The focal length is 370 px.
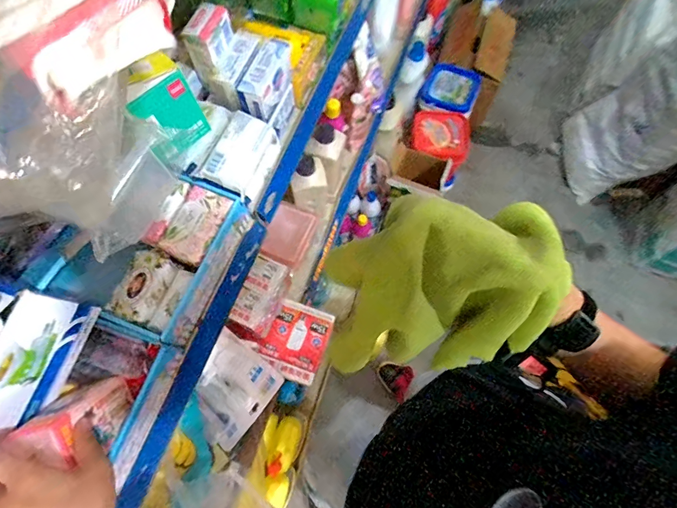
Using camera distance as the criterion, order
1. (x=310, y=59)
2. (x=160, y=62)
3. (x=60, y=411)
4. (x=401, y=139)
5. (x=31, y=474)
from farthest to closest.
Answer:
(x=401, y=139) > (x=310, y=59) > (x=160, y=62) > (x=60, y=411) > (x=31, y=474)

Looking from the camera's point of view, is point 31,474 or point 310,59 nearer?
point 31,474

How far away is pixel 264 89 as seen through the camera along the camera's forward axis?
0.490 m

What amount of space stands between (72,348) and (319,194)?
54.0 centimetres

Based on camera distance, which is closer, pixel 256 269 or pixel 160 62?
pixel 160 62

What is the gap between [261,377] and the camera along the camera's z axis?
0.658m

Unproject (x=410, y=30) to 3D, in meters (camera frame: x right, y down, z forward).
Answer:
(0.239, -0.740, 1.214)

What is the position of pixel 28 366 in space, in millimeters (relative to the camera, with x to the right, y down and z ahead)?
(-294, 107, 348)

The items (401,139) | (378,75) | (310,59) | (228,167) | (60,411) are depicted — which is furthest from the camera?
(401,139)

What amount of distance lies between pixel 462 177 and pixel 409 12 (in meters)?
0.620

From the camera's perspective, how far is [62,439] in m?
0.327

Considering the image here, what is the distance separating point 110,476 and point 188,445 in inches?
14.25

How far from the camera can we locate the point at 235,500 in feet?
2.053

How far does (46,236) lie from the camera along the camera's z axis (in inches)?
15.27

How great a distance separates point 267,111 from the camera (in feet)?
1.679

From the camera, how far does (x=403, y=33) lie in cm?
119.1

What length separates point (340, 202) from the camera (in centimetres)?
99.0

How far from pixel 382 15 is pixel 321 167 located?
1.759 feet

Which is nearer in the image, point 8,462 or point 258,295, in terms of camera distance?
point 8,462

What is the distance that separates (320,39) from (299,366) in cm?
57.1

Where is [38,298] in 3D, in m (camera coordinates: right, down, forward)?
(-0.282, 0.042, 0.345)

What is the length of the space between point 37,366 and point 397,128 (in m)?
1.242

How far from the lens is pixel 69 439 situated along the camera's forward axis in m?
0.330
